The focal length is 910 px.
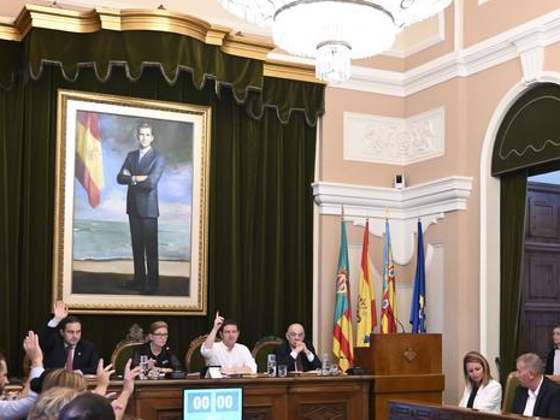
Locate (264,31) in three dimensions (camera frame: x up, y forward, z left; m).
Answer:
(2.11, 11.10, 0.17)

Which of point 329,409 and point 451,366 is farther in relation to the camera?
point 451,366

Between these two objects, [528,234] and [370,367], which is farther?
[528,234]

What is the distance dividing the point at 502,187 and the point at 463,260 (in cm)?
95

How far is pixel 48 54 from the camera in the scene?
967 centimetres

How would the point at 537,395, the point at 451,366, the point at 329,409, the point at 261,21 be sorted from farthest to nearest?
the point at 451,366 > the point at 329,409 > the point at 261,21 > the point at 537,395

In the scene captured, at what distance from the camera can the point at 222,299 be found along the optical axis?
10539 millimetres

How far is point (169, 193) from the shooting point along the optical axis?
1039 centimetres

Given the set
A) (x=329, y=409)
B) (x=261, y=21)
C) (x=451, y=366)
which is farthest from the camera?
(x=451, y=366)

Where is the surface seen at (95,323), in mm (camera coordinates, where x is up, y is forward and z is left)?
(-1243, 9990, 1999)

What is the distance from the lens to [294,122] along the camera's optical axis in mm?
11244

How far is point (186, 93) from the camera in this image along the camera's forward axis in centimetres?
1065

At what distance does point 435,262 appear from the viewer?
427 inches

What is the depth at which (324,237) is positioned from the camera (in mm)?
11199

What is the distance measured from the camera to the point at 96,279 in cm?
998

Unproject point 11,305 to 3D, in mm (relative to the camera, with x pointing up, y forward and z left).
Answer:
(-1002, 9609, 2785)

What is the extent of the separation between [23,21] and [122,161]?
5.71ft

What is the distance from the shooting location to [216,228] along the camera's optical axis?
10651 mm

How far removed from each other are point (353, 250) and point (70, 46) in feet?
13.2

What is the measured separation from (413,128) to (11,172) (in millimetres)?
4856

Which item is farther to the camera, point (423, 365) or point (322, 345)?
point (322, 345)

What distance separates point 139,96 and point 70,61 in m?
0.94

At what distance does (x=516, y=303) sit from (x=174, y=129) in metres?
4.32
